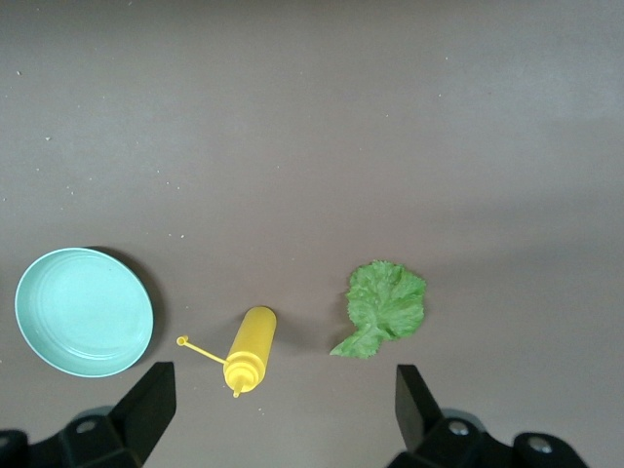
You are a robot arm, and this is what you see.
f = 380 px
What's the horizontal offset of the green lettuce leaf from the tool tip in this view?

right by 4.7 in

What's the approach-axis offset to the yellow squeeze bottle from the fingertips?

10.5 in

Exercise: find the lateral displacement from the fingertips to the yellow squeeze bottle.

left by 2.3 in

